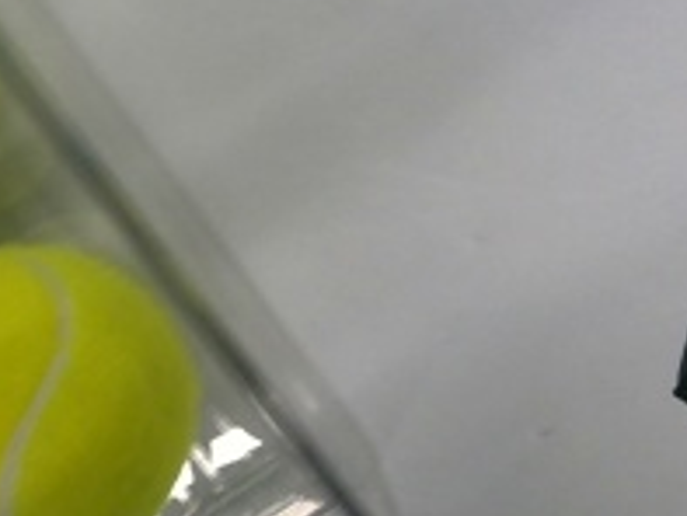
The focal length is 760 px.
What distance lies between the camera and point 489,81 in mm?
185

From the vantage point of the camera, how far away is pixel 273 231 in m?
0.185

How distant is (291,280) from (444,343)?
43 millimetres

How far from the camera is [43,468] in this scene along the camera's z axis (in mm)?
132

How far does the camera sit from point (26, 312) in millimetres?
135

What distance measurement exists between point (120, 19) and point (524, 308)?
121mm

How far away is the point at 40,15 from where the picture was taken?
17.0cm

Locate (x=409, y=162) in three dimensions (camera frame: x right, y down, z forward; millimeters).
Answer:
(15, -23, 186)

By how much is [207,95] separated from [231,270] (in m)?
0.042

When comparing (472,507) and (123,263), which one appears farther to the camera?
(472,507)

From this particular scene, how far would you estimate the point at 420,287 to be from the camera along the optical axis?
7.56 inches

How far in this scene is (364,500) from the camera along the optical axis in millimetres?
200

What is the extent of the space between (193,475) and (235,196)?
7.4cm

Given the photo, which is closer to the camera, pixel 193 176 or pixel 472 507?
pixel 193 176

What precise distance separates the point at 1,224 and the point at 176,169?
1.75 inches

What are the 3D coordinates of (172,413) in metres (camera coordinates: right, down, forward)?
(-0.034, 0.031, 0.148)

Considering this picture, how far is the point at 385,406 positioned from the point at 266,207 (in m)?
0.060

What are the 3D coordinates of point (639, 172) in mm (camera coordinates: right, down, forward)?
(72, -21, 193)

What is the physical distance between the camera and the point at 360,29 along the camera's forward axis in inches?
7.06

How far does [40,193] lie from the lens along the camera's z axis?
0.580 ft
